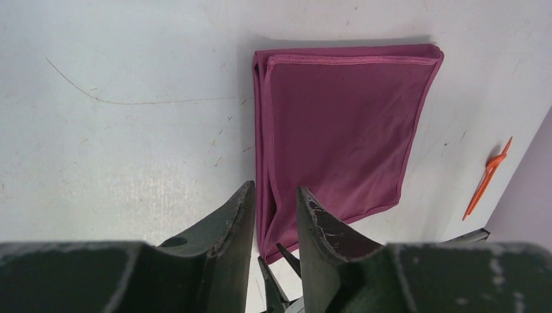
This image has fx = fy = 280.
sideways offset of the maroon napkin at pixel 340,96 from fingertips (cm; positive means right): 6.8
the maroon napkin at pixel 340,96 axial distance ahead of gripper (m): 0.157
